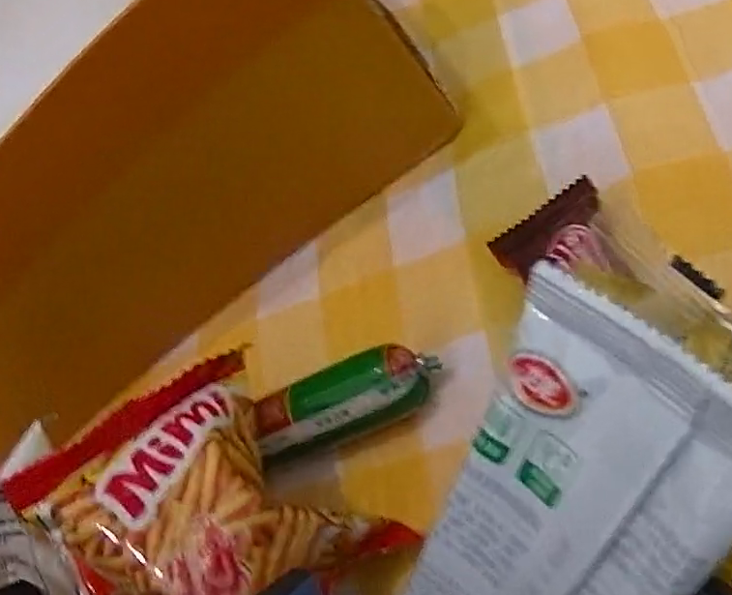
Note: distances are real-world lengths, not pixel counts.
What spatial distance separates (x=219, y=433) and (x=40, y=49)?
0.963 feet

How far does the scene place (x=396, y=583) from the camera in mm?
199

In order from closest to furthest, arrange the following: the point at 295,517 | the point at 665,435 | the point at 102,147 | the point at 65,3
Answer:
the point at 665,435, the point at 295,517, the point at 102,147, the point at 65,3

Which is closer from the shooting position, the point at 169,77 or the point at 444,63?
the point at 169,77

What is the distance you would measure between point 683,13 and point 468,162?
0.093 m

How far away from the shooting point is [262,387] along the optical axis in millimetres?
251

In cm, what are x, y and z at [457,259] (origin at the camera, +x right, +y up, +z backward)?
(2.9, 1.2, -22.9)

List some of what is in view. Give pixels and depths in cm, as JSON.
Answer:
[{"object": "orange box", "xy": [129, 197], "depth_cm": 21.6}, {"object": "white pouch", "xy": [593, 488], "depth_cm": 13.2}, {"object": "Mimi stick-snack bag", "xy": [177, 507], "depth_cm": 17.3}, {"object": "green sausage", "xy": [341, 401], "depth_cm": 20.8}, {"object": "brown chocolate bar", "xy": [554, 226], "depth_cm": 20.4}]

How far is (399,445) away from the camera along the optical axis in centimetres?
21.5

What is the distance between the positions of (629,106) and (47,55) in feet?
1.038

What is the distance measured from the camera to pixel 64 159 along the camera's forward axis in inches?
7.71

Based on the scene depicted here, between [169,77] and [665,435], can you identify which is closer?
[665,435]

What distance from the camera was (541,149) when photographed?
228 millimetres

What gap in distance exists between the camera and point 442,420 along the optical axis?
21.1cm

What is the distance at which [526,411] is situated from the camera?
0.144 m

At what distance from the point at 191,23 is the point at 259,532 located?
13.1cm

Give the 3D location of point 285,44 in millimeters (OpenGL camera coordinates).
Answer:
(-25, 71, -196)

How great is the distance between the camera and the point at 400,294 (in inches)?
9.26
